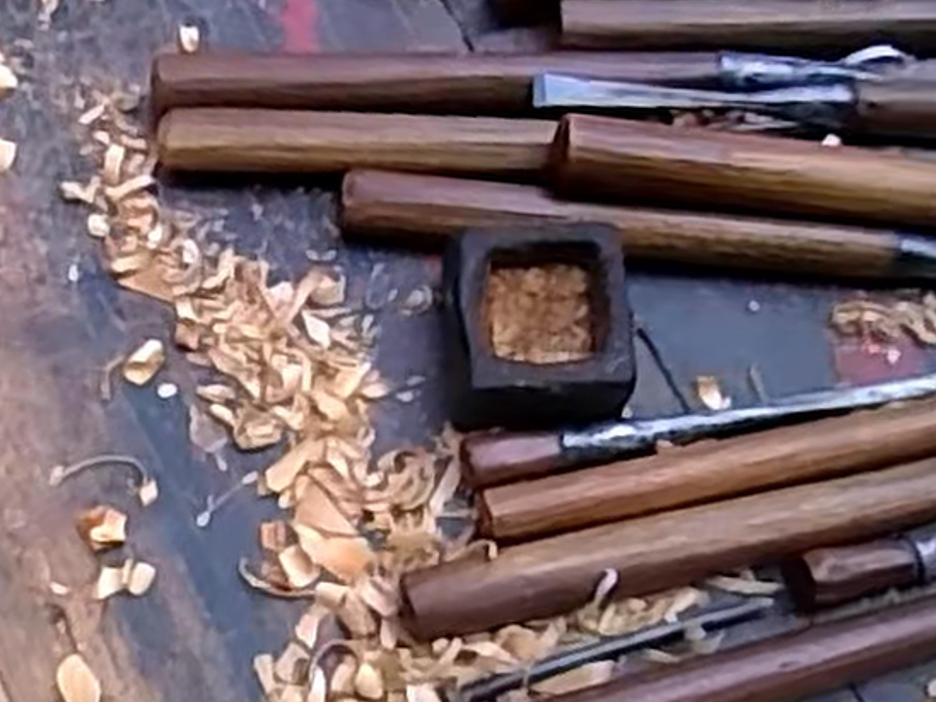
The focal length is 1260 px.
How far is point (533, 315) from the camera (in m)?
0.315
